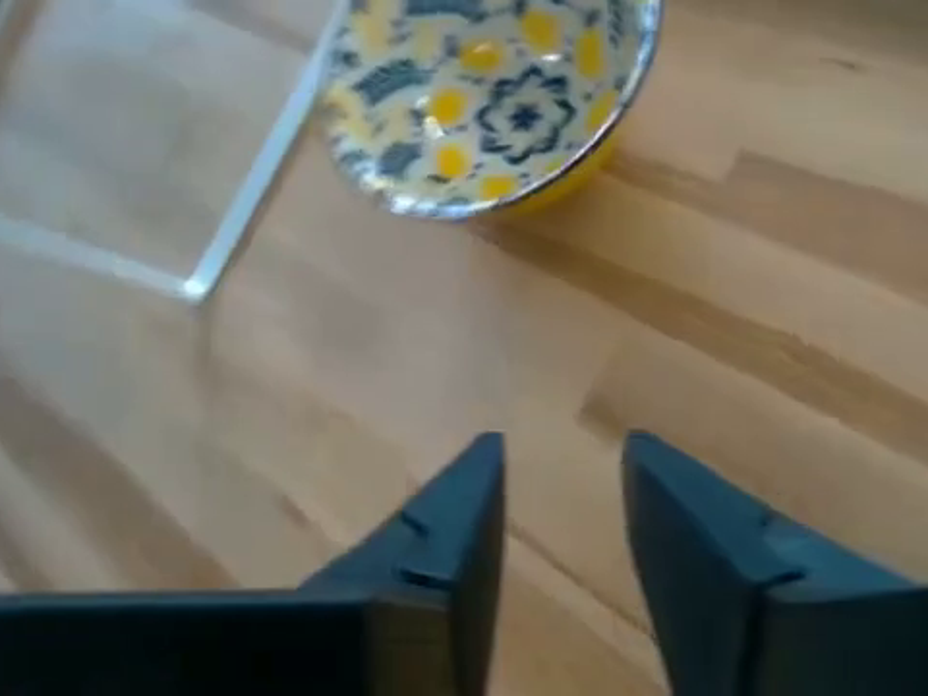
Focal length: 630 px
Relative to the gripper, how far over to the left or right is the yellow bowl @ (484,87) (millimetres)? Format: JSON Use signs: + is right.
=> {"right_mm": -22}
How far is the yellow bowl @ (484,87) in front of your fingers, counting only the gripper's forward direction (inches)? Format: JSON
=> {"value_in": 7.0}
